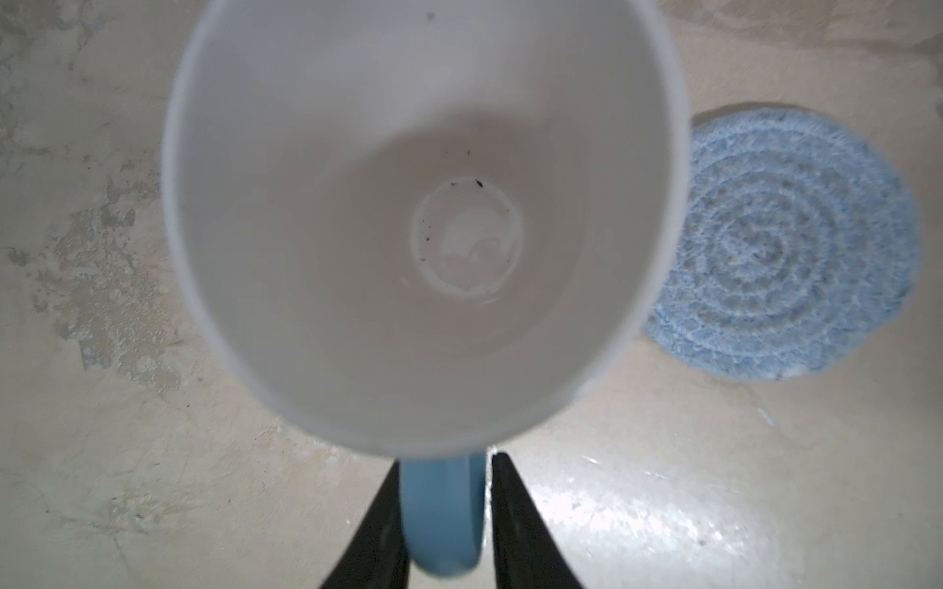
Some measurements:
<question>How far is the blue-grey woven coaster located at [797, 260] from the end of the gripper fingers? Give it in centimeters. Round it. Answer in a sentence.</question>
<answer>It's 16 cm.</answer>
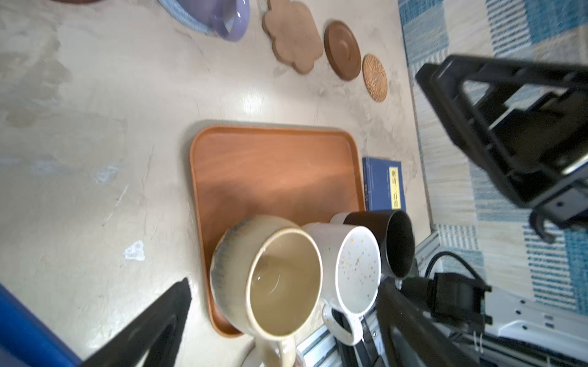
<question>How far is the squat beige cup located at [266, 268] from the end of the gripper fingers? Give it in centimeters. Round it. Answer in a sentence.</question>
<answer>It's 16 cm.</answer>
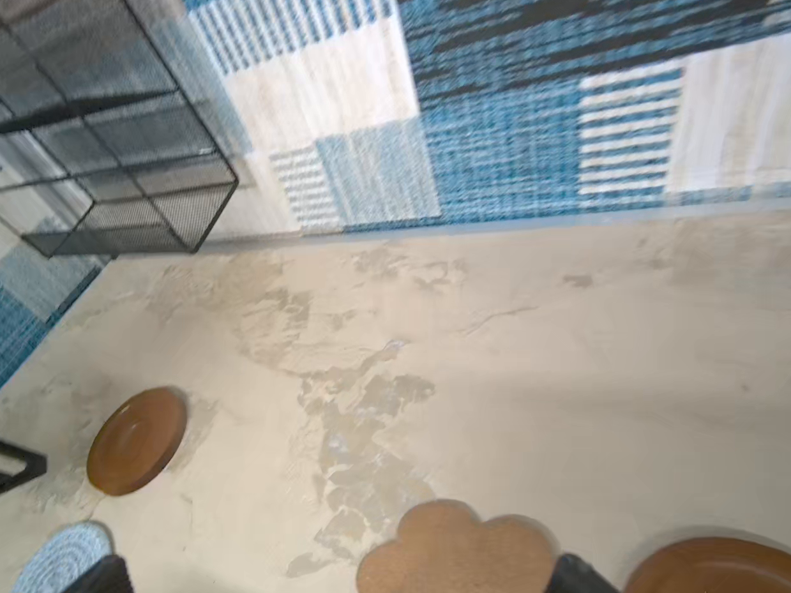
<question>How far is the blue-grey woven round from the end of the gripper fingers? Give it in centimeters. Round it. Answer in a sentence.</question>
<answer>It's 40 cm.</answer>
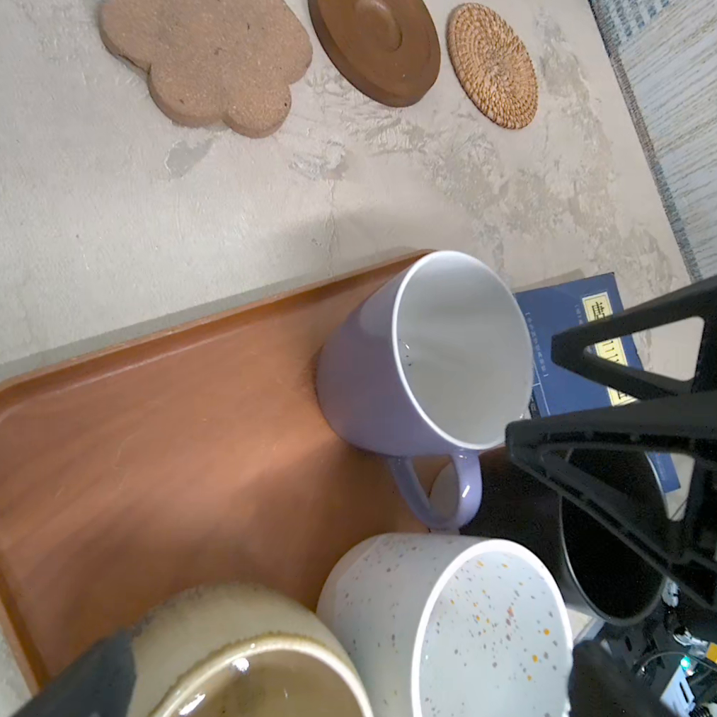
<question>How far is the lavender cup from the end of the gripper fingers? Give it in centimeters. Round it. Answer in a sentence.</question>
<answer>It's 12 cm.</answer>
